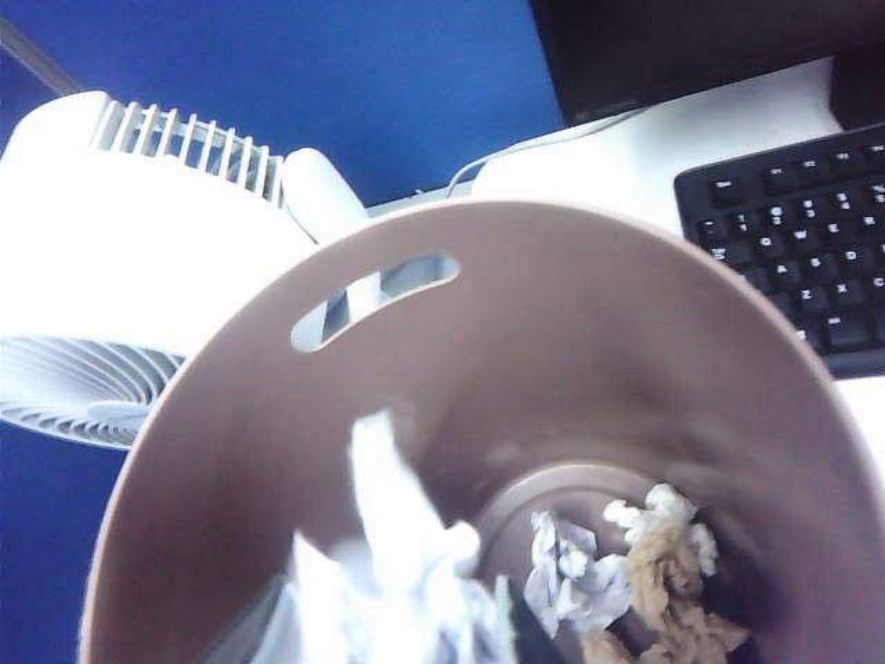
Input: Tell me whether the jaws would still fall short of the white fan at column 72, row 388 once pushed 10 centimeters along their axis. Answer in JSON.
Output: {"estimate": true}
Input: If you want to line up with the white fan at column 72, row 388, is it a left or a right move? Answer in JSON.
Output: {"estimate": "left"}
